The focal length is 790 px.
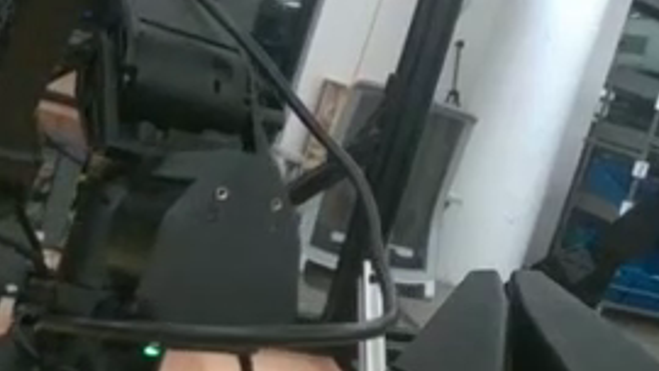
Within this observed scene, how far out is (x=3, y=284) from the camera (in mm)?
722

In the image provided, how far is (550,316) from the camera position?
0.284 feet

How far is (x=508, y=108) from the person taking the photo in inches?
156.65

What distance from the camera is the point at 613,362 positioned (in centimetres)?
7.4

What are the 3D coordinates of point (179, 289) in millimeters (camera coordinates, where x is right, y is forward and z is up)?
(-53, 302, -38)

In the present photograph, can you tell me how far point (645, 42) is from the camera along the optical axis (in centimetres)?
457.1

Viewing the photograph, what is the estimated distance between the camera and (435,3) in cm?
75.7

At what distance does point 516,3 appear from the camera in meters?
3.938

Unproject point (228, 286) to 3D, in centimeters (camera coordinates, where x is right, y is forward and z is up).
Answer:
(-3.7, 31.3, -3.8)

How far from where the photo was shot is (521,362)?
0.091 m

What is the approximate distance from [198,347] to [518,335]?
22.7cm

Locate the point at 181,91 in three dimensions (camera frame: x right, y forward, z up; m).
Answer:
(-0.060, 0.341, 0.039)

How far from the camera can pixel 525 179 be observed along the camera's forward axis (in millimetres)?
3972
